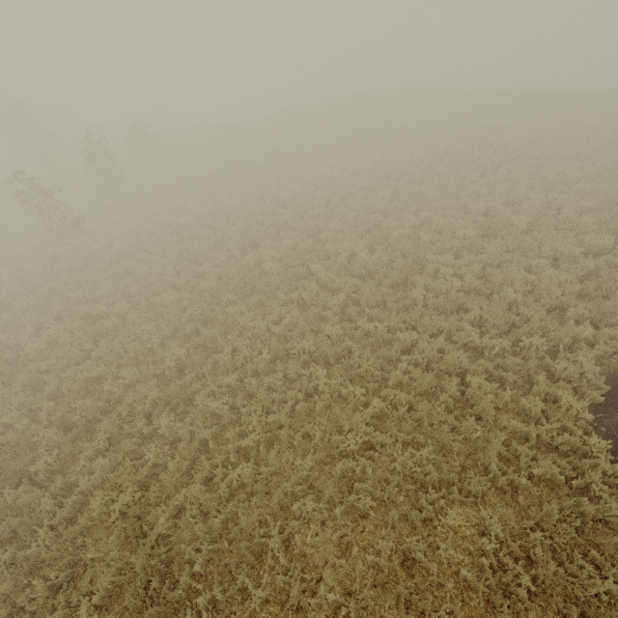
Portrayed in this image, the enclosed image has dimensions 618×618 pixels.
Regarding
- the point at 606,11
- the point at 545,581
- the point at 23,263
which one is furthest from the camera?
the point at 606,11

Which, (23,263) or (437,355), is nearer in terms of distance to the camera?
(437,355)

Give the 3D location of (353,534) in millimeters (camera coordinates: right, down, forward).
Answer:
(786, 3948, 5410)

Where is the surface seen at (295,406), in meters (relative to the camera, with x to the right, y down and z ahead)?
(-0.31, 2.33, 7.43)

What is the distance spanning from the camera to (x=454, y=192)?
13438 mm

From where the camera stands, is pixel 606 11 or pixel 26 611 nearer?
pixel 26 611

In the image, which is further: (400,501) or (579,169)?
(579,169)

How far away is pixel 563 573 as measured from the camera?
14.0 ft

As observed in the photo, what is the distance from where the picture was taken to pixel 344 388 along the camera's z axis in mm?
7328

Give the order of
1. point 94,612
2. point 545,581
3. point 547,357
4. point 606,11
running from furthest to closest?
point 606,11 → point 547,357 → point 94,612 → point 545,581

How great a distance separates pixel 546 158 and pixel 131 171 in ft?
91.9

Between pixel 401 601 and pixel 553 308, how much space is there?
25.7ft

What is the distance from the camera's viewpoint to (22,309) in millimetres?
12211

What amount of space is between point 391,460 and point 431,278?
5451 millimetres

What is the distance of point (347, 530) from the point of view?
5.46 metres

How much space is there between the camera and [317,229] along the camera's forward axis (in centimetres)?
1335

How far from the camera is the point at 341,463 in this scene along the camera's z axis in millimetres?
6027

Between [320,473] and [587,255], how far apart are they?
10512 mm

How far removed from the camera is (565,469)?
18.3 feet

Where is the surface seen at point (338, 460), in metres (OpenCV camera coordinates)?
(0.61, 3.11, 6.37)

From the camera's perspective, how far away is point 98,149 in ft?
66.4
